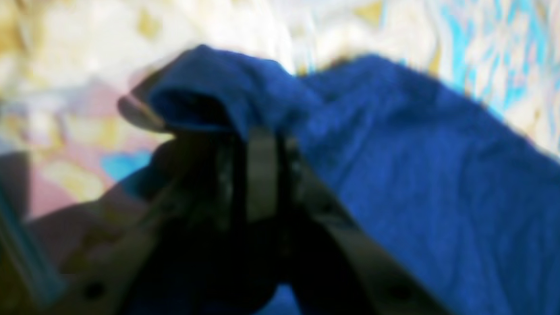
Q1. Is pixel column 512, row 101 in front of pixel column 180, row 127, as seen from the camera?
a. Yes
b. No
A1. b

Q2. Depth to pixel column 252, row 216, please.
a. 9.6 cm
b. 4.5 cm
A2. a

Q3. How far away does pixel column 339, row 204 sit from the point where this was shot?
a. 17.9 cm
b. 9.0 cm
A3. b

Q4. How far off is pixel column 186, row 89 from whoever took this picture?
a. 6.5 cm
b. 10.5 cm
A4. b

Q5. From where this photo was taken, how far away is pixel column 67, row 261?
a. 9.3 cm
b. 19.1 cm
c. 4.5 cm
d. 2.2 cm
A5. a

